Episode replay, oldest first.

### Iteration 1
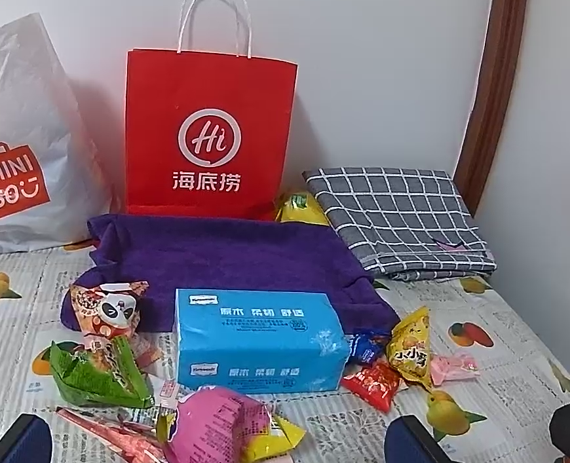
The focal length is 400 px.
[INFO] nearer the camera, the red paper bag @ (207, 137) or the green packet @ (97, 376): The green packet
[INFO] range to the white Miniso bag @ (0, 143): 40 cm
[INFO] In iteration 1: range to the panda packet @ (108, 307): 33 cm

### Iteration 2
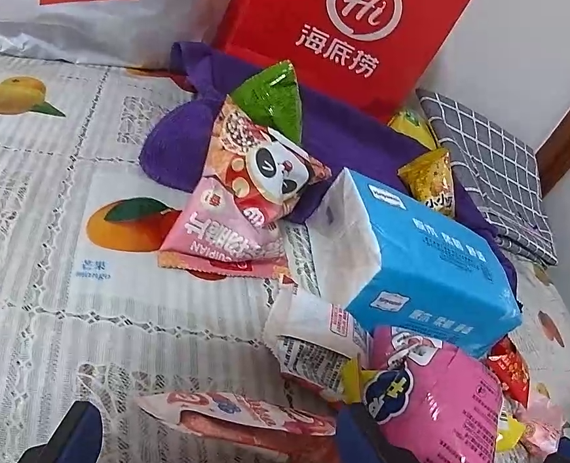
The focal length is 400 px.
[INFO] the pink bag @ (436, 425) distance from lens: 14 cm
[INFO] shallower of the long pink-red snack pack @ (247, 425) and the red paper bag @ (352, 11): The long pink-red snack pack

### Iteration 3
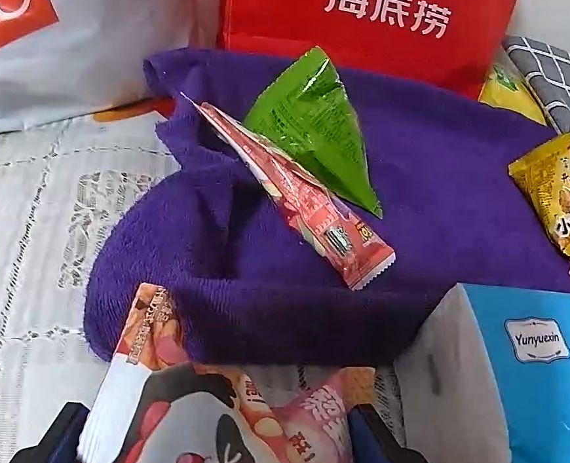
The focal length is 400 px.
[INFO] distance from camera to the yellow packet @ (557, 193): 24 cm
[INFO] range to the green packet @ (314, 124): 20 cm
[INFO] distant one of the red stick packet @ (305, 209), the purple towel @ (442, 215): The purple towel

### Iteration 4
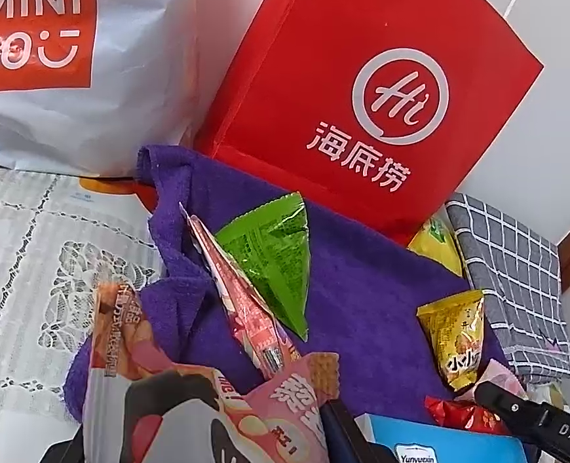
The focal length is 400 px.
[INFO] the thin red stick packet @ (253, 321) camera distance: 22 cm

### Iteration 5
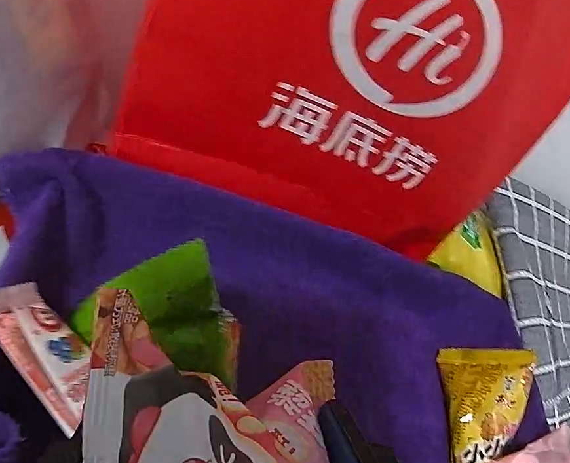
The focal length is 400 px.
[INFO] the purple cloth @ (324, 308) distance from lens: 23 cm
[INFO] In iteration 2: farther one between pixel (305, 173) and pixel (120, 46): Pixel (120, 46)

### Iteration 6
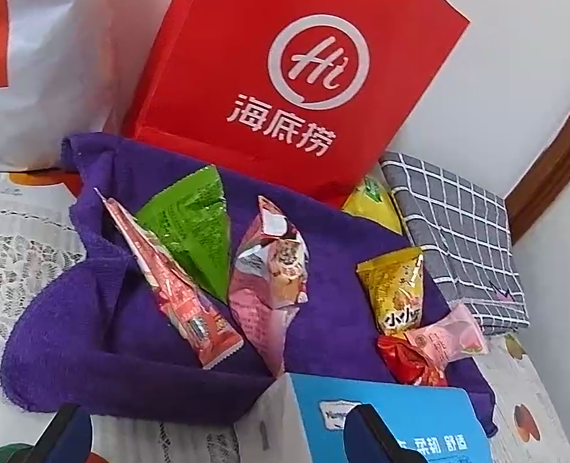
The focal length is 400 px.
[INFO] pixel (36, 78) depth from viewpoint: 21 cm
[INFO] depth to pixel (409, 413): 19 cm
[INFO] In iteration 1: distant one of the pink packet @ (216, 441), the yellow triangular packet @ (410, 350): The yellow triangular packet
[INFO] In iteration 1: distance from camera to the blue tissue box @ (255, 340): 33 cm
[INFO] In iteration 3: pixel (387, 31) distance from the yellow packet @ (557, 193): 17 cm
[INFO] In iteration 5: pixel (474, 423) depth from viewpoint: 20 cm
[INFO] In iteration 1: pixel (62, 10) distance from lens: 47 cm
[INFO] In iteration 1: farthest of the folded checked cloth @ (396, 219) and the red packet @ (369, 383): The folded checked cloth
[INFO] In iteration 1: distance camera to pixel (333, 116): 71 cm
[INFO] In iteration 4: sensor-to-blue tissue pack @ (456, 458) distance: 16 cm
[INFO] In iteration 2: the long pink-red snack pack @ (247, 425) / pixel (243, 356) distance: 6 cm
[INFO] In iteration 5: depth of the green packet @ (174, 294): 12 cm
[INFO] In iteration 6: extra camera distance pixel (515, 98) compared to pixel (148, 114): 25 cm
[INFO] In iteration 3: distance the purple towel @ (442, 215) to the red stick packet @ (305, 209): 10 cm
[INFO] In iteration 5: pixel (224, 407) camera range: 8 cm
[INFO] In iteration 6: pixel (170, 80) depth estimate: 28 cm
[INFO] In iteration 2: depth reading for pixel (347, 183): 25 cm
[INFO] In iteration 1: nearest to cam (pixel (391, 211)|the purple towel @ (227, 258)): The purple towel @ (227, 258)
